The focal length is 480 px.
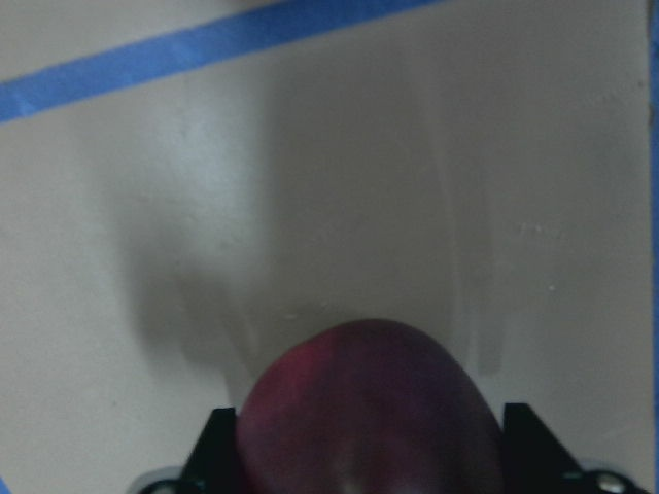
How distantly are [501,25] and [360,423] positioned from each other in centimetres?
10.9

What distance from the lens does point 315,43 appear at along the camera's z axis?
12.5cm

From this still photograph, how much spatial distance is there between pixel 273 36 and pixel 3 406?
0.15 metres

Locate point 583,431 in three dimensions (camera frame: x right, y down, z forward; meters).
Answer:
(0.093, 0.068, 0.176)

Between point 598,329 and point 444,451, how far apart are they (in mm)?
78

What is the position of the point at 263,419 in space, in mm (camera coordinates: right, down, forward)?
(-18, 45, 127)

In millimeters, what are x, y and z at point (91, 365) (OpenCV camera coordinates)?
(-78, 38, 155)

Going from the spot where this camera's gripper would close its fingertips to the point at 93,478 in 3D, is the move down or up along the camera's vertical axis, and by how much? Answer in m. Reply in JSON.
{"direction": "down", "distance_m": 0.025}

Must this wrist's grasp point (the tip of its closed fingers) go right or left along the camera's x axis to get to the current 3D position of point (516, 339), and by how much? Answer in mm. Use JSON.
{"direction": "right", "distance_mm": 49}

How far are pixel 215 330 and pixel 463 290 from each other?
3.17 inches

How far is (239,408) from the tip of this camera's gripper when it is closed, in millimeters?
45

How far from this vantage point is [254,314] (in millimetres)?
152

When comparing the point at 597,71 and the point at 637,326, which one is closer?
the point at 597,71

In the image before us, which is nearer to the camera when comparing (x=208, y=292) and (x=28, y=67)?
(x=28, y=67)

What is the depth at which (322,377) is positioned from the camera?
13.1 cm

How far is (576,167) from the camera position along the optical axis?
14.0 centimetres

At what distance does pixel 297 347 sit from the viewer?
152mm

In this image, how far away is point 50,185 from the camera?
134 millimetres

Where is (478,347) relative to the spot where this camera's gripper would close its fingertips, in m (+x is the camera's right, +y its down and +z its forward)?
(0.037, -0.024, 0.000)

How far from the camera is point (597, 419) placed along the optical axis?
6.85 inches

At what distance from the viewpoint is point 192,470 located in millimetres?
113

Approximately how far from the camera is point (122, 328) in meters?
0.15

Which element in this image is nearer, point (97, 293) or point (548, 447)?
point (548, 447)

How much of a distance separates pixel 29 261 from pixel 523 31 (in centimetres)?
15.4

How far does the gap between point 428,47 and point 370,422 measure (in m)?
0.10
